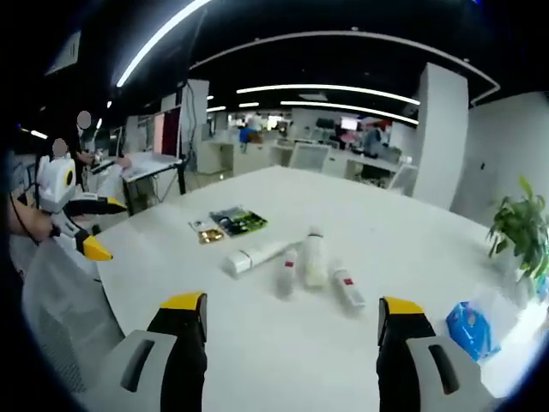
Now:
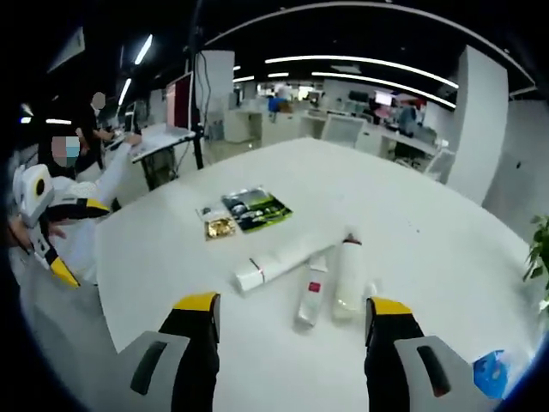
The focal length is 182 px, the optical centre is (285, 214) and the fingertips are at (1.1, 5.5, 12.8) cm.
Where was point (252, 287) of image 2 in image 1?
[243, 271]
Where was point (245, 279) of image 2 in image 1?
[238, 265]
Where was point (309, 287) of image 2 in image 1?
[285, 265]
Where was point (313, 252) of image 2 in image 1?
[287, 245]
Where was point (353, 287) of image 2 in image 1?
[320, 264]
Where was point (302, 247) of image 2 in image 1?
[279, 242]
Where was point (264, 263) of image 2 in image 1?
[250, 252]
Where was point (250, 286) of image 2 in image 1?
[242, 269]
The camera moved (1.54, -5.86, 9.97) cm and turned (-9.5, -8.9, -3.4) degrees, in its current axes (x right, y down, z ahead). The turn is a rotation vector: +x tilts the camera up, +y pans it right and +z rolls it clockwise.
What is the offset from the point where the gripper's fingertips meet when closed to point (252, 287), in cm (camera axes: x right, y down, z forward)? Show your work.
Same point in image 1: (243, 271)
Lens distortion: small
With the camera's turn undone = (243, 271) rotated by (9.5, 8.9, 3.4) degrees = (271, 237)
Shift in y = 237 - 287 = -50 px
Pixels from centre = 237 - 214 = 23 px
Depth = (focal length * move down - pixels from centre * move ahead) / shift = (182 * (-5.86) - 23 * 9.97) / (-50) = (-1066.52 - 229.31) / (-50) = -1295.83 / (-50) = 25.9 cm
Right of the camera: about -5.1 cm
Down from the camera: about 11.3 cm
From the fingertips = (right, down, depth) - fingertips = (-5.1, 11.3, 25.9) - (1.1, 5.5, 12.8) = (-6.2, 5.8, 13.1) cm
Would closing now pinch that exact spot? no
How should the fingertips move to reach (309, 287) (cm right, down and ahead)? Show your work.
Same point in image 1: (285, 265)
Lens distortion: too large to triangulate
Estimated depth: about 22.7 cm
Right of the camera: about 3.1 cm
Down from the camera: about 9.8 cm
From the fingertips = (right, down, depth) - fingertips = (3.1, 9.8, 22.7) - (1.1, 5.5, 12.8) = (2.0, 4.3, 9.9) cm
Would closing now pinch that exact spot? no
